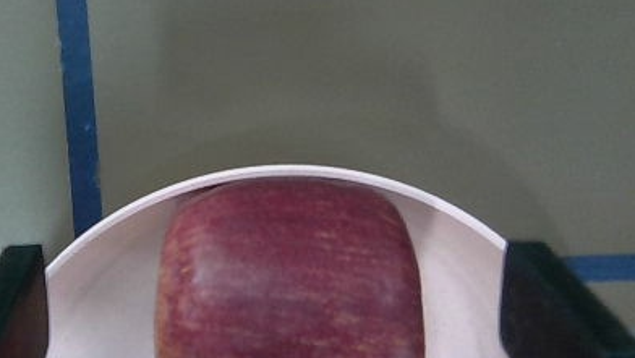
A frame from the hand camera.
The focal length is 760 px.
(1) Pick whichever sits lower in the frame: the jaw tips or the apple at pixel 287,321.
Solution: In the frame, the apple at pixel 287,321 appears lower than the jaw tips.
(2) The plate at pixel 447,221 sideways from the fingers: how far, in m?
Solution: Measured left/right from the fingertips, the plate at pixel 447,221 sits 0.057 m right.
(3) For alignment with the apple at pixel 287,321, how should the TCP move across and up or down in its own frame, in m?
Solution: In the gripper's own frame, pointing the fingers straight at the apple at pixel 287,321 calls for a shift of 0.005 m right and 0.022 m down.
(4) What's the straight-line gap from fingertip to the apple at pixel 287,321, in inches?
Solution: Measured from the fingertips, the apple at pixel 287,321 is 1.1 in away.
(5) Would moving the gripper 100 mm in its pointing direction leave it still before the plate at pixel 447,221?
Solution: No
